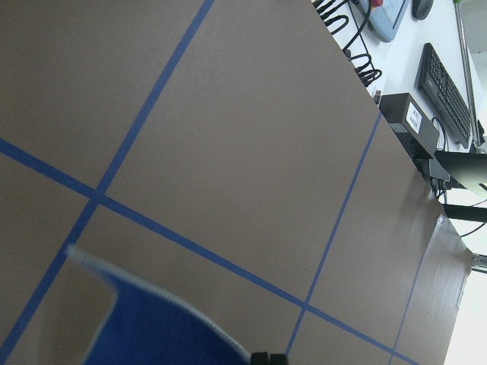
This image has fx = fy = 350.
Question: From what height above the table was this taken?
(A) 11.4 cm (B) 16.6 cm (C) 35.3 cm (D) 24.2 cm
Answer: (C) 35.3 cm

